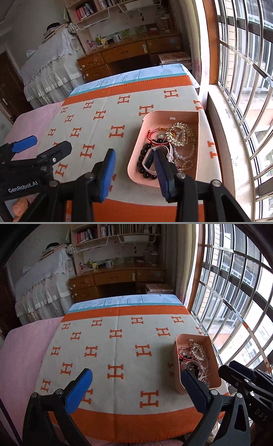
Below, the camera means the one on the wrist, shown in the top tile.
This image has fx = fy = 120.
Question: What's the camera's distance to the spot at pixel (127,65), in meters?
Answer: 1.347 meters.

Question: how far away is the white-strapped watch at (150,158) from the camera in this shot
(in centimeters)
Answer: 24.1 centimeters.

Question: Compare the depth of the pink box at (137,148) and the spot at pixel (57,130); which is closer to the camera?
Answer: The pink box at (137,148).

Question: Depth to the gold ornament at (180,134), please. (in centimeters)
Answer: 27.5 centimeters.

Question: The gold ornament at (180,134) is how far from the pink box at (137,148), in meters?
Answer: 0.106 meters.

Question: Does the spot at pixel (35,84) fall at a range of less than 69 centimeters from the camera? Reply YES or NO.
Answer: NO.

